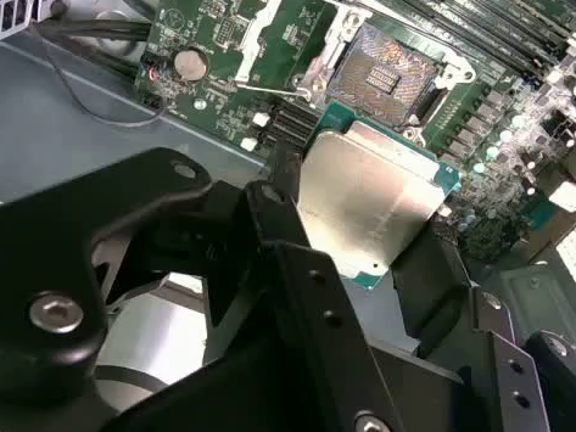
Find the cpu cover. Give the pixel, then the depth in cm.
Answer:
[255, 39], 25.9 cm

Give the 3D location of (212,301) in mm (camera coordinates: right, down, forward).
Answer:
(-16, 19, 107)

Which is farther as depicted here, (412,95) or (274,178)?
(412,95)

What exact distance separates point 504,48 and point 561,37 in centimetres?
3.3

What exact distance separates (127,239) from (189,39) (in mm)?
251

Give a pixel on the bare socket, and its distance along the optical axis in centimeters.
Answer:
(380, 74), 30.9 centimeters

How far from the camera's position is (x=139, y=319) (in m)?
0.420

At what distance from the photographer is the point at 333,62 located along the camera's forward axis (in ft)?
0.992

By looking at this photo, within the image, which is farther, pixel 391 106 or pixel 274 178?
pixel 391 106

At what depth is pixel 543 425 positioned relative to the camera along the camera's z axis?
0.256ft

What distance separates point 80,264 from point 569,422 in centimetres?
10.1

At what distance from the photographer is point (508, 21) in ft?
0.926

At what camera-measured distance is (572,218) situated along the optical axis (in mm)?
323

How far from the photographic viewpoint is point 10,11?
0.275 meters

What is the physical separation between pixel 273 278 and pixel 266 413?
25mm

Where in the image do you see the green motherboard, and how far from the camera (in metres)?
(508, 104), 0.312 metres

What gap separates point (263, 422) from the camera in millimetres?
67

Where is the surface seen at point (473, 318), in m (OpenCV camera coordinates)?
(0.043, 0.024, 0.108)

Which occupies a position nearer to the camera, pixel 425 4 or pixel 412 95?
pixel 425 4

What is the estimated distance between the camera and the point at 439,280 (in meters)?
0.131
